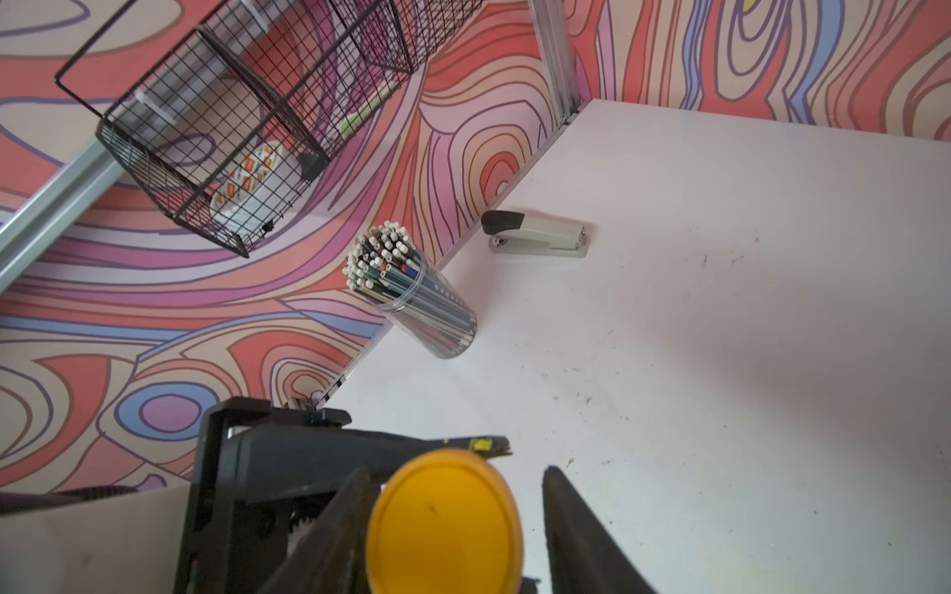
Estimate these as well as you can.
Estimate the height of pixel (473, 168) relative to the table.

0.036 meters

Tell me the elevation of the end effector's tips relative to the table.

0.292 meters

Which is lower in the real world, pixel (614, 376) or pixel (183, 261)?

pixel (614, 376)

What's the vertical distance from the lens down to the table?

0.387 meters

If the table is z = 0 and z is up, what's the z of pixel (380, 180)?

0.143 meters

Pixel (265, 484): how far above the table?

0.314 meters

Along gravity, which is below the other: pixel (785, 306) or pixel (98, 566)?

pixel (785, 306)

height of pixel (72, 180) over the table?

0.376 meters

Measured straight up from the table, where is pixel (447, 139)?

0.109 meters

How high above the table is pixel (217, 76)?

0.356 meters

